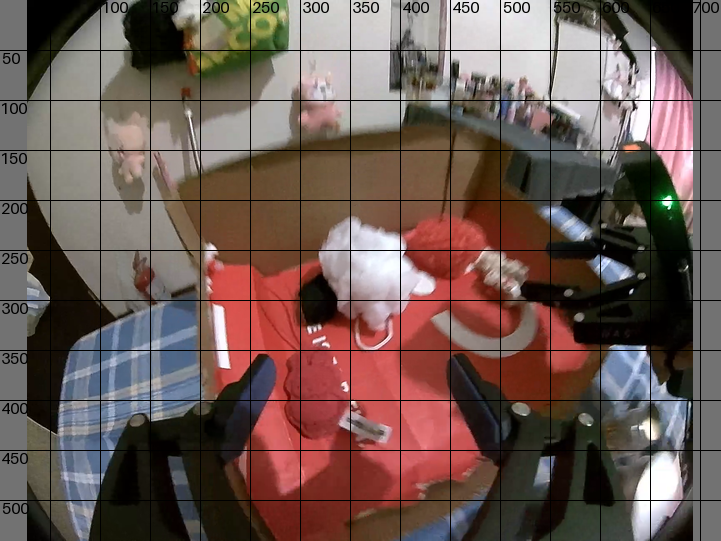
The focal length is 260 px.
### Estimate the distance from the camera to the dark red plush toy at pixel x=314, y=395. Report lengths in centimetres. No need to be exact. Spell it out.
sixteen centimetres

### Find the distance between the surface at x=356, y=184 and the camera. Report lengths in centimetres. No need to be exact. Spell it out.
twenty-four centimetres

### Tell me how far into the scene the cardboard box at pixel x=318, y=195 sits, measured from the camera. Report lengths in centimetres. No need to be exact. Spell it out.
twenty-three centimetres

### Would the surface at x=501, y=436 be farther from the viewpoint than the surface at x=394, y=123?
no

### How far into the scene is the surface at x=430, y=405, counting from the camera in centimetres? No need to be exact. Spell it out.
eighteen centimetres

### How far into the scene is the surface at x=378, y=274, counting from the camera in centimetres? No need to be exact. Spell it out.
nineteen centimetres

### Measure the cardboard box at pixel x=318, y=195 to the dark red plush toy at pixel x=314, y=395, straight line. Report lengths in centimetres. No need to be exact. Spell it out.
eighteen centimetres

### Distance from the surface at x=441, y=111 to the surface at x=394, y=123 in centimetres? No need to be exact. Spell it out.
twenty-six centimetres

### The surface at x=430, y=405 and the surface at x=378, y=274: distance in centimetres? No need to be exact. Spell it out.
eleven centimetres

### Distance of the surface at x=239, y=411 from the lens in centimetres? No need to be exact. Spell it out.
seven centimetres

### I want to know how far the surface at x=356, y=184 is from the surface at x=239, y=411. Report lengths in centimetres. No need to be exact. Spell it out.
twenty-two centimetres

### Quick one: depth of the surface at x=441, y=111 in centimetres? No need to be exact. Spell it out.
eighty centimetres

